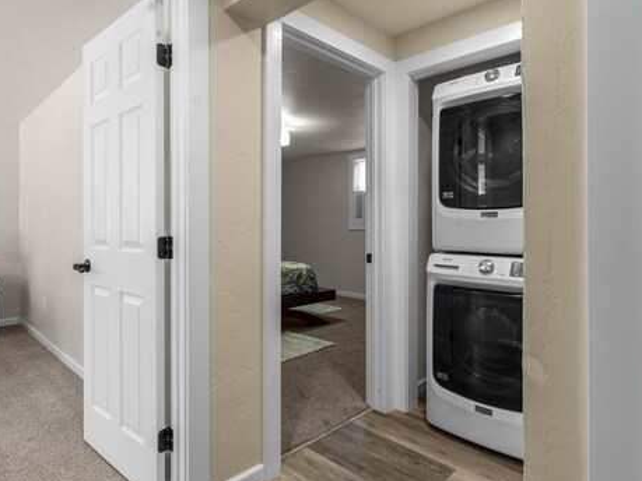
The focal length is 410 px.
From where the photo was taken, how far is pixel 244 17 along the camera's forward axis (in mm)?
1701

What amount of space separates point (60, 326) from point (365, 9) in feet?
11.1

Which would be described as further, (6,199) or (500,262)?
(6,199)

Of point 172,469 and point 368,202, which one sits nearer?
point 172,469

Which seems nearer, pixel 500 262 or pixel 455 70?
pixel 500 262

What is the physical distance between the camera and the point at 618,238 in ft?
2.03

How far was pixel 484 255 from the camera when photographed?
2.16m

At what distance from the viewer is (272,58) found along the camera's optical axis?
182cm

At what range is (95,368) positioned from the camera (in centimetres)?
208

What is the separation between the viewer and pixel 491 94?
2094 millimetres

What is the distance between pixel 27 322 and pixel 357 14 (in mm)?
4531

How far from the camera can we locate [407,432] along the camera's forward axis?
2332 millimetres

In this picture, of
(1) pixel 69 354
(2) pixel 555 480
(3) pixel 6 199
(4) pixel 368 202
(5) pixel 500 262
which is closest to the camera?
(2) pixel 555 480

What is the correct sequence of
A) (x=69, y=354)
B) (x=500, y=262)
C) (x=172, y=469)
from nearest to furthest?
1. (x=172, y=469)
2. (x=500, y=262)
3. (x=69, y=354)

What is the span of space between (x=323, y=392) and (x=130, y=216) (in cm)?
180

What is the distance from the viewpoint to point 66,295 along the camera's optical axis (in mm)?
3348

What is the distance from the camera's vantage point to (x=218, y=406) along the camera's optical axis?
1.71 metres

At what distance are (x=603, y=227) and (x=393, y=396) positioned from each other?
2.20 meters

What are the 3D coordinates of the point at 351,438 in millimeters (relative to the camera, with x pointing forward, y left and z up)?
(2278, -166, -1067)

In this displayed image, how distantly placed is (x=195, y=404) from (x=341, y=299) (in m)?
4.93

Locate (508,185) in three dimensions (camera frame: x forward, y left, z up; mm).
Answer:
(2062, -936, 278)

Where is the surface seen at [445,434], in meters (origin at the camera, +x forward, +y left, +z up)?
(2.30, -0.68, -1.05)

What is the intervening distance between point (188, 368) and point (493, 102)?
1.91 metres
